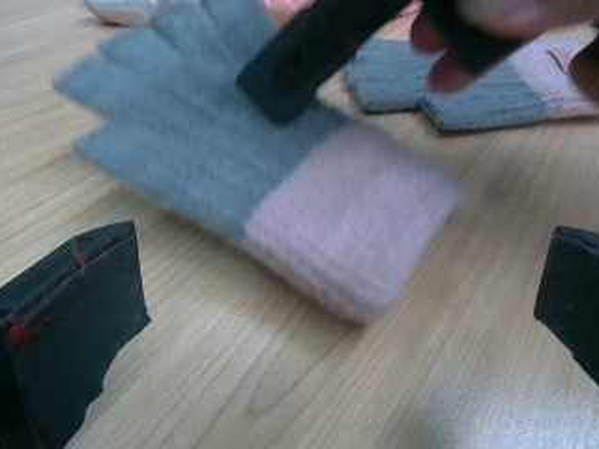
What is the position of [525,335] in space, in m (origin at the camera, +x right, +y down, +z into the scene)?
(0.076, 0.038, 0.136)

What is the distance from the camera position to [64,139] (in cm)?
20.6

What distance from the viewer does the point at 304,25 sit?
0.423ft

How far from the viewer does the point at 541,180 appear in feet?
0.634

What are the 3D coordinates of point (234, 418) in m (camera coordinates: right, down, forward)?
(-0.018, 0.055, 0.115)

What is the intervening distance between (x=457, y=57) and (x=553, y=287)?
75 mm

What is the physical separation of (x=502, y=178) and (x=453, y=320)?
8.9 cm

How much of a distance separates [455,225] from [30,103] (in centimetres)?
23.5

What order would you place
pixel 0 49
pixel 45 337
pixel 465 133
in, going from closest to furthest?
pixel 45 337 → pixel 465 133 → pixel 0 49

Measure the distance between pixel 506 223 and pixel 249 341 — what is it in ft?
0.388

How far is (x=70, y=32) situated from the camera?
301 millimetres

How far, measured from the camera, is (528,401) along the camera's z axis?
0.121 m

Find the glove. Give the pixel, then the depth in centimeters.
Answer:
(279, 178), 14.0 centimeters

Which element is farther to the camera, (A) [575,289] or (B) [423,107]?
(B) [423,107]

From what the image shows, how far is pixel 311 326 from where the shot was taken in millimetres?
136

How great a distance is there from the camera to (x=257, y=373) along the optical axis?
12.4 cm

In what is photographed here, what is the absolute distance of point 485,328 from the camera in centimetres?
13.7

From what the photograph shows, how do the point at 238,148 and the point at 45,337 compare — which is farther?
the point at 238,148
